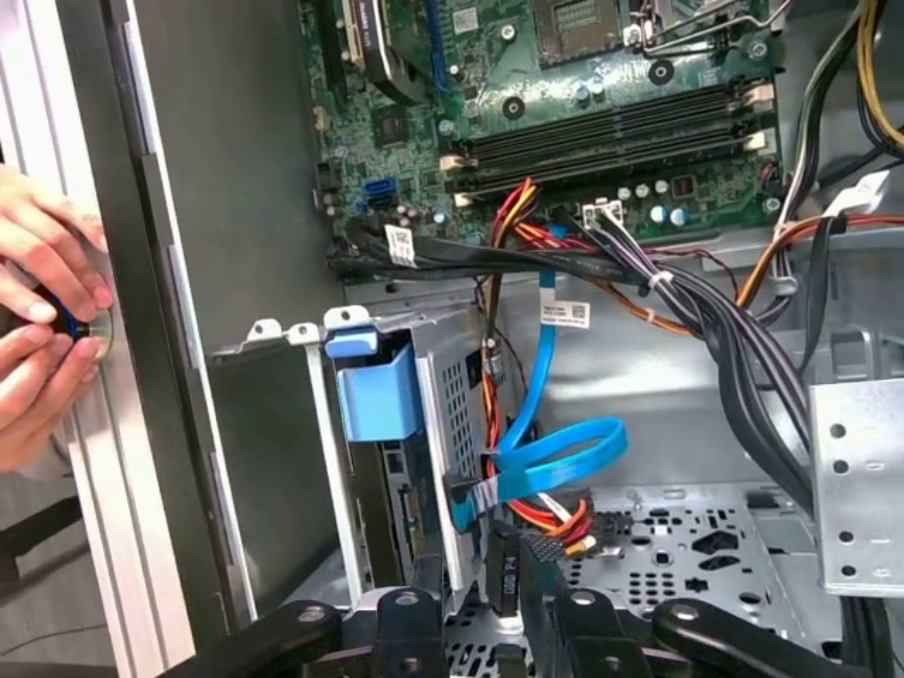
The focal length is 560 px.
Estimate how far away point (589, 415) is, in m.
0.33
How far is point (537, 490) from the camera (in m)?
0.22
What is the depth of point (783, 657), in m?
0.09
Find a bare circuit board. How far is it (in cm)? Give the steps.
Pixel: (557, 92)
Edge pixels: (315, 121), (776, 121)
Span in pixels = 776 − 315 = 461 px
Actual span ≈ 24.3 cm
Distance = focal length × actual span / span in pixels = 560 × 24.3 / 461 = 29.5 cm
